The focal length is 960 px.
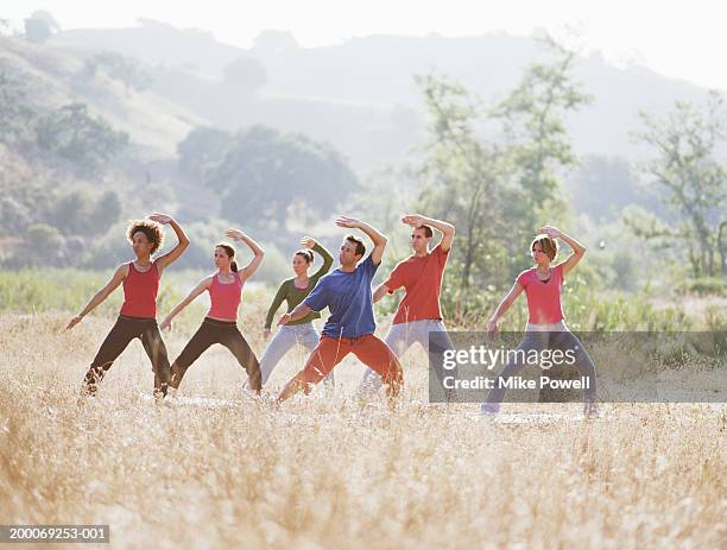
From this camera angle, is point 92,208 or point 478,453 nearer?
point 478,453

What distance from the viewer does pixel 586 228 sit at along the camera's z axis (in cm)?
7988

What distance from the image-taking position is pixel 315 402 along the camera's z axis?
712 centimetres

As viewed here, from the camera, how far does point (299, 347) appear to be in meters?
13.0

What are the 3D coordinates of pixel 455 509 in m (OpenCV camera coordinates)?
(0.46, 1.17, 4.78)

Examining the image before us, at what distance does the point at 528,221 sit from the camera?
35.8 m

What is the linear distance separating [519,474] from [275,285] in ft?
100

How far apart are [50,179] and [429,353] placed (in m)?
74.4

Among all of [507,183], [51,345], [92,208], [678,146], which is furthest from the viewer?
[92,208]

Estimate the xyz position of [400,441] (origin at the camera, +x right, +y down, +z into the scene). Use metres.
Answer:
(0.23, 1.03, 5.94)

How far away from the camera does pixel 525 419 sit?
8289mm

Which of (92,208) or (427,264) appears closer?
(427,264)

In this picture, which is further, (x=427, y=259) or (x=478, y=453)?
(x=427, y=259)

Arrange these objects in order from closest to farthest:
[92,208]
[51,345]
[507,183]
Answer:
[51,345] → [507,183] → [92,208]

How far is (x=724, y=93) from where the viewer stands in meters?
50.6

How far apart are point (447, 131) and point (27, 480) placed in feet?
118

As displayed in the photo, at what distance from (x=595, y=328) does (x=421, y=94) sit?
26224 mm

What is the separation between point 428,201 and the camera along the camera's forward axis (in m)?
34.2

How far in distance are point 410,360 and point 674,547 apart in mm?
7735

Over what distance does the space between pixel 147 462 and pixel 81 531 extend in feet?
3.20

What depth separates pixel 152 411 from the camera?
271 inches

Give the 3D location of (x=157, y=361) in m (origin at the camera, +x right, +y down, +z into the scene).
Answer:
(-1.72, 0.73, 8.03)

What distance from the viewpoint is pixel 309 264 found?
940 cm
